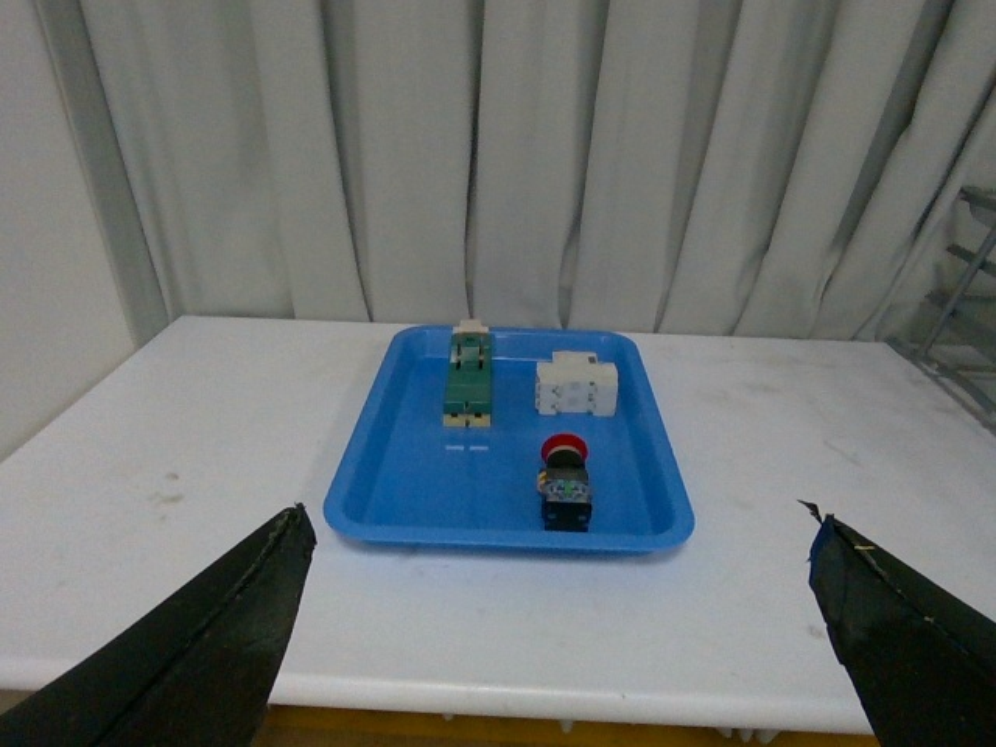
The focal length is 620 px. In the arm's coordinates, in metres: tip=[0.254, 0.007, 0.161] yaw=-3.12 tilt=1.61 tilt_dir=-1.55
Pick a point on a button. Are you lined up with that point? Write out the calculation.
Button: pixel (564, 484)
Spot straight below the gripper: below the picture
Error right in the picture ~ 0.046 m
Error up in the picture ~ 0.291 m
Picture right, in the arm's axes = (cos(yaw), sin(yaw)) = (cos(-3.12), sin(-3.12)) = (-1.000, -0.022)
Picture up, in the arm's axes = (-sin(yaw), cos(yaw)) = (0.022, -1.000)
Move = error right * picture right + error up * picture up = 0.046 * (-1.000, -0.022) + 0.291 * (0.022, -1.000) = (-0.040, -0.292) m
Target = tip + move = (0.254, 0.007) + (-0.040, -0.292) = (0.214, -0.285) m
Distance to move = sqrt((-0.040)**2 + (-0.292)**2) = 0.295 m
Lined up (within 0.02 m)? 0.295 >= 0.02, so no
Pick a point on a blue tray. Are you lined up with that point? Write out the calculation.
Blue tray: pixel (405, 498)
Spot straight below the gripper: below the picture
Error right in the picture ~ -0.074 m
Error up in the picture ~ 0.311 m
Picture right, in the arm's axes = (cos(yaw), sin(yaw)) = (cos(-3.12), sin(-3.12)) = (-1.000, -0.022)
Picture up, in the arm's axes = (-sin(yaw), cos(yaw)) = (0.022, -1.000)
Move = error right * picture right + error up * picture up = -0.074 * (-1.000, -0.022) + 0.311 * (0.022, -1.000) = (0.081, -0.309) m
Target = tip + move = (0.254, 0.007) + (0.081, -0.309) = (0.335, -0.302) m
Distance to move = sqrt(0.081**2 + (-0.309)**2) = 0.319 m
Lined up (within 0.02 m)? 0.319 >= 0.02, so no
